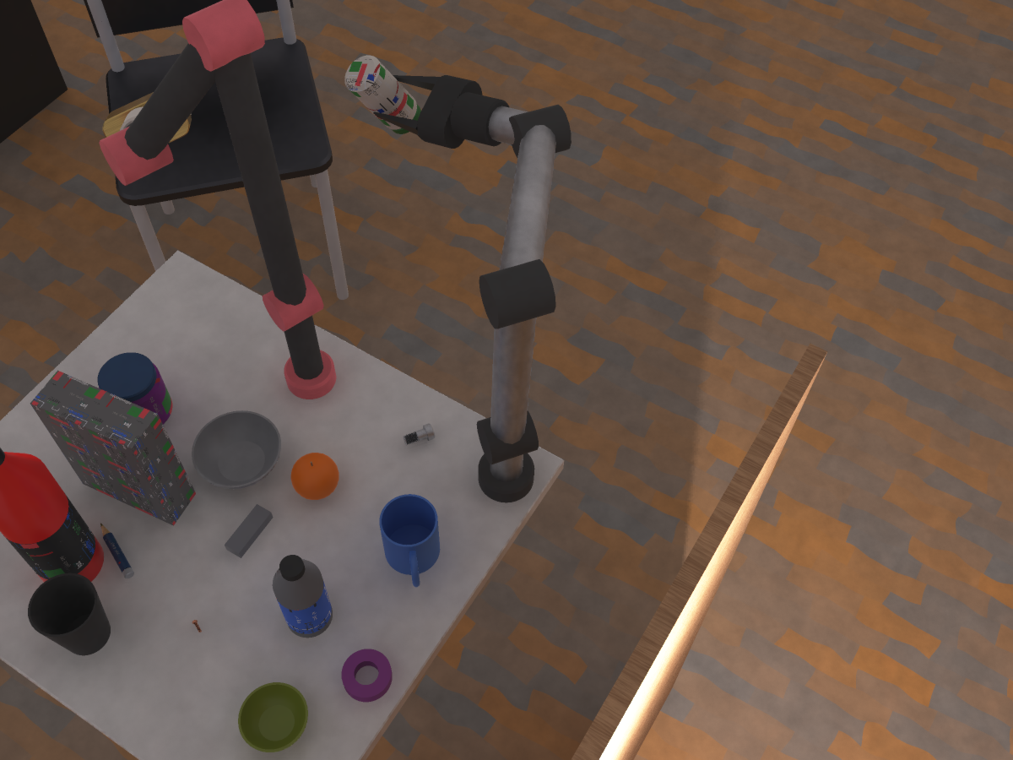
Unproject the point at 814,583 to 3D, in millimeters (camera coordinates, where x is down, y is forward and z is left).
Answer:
(419, 2228, -635)

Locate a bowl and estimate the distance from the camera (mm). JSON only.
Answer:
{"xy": [236, 449], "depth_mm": 1614}

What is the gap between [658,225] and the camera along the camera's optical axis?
2.760 m

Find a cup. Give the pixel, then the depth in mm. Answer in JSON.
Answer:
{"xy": [68, 612], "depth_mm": 1447}

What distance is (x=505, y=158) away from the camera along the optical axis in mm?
2883

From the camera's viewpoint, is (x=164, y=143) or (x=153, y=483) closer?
(x=164, y=143)

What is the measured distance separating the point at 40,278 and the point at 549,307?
1.868 meters

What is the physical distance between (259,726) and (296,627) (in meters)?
0.132

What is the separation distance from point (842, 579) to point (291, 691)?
1284 mm

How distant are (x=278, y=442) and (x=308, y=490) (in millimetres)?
101

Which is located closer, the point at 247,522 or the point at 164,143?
the point at 164,143

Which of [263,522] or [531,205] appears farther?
[263,522]

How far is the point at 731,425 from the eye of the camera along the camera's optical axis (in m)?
2.435

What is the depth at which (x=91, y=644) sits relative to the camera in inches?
55.71

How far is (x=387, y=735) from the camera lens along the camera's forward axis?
2042 millimetres

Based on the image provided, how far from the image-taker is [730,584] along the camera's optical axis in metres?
2.223

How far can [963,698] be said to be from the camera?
6.890 feet

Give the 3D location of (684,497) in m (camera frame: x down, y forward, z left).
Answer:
(0.254, 2.331, -0.384)

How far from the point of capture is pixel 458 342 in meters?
2.548
